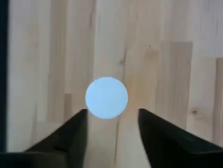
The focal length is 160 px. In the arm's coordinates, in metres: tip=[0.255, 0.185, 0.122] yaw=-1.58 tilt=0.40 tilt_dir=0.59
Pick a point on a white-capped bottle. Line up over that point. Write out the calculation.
White-capped bottle: pixel (107, 98)
Going straight down, the gripper lands at: (126, 105)
Error right in the image ≈ -0.019 m
Error up in the image ≈ 0.007 m
Image right, in the arm's axes = (cos(yaw), sin(yaw)) = (cos(-1.58), sin(-1.58)) = (-0.009, -1.000)
Image up, in the arm's axes = (-sin(yaw), cos(yaw)) = (1.000, -0.009)
Move = error right × image right + error up × image up = -0.019 × (-0.009, -1.000) + 0.007 × (1.000, -0.009) = (0.007, 0.019) m
Target = tip + move = (0.255, 0.185) + (0.007, 0.019) = (0.262, 0.204) m
Length of the move = √(0.007² + 0.019²) = 0.02025 m
Lined up before the move (within 0.02 m)? 0.02025 ≥ 0.02, so no
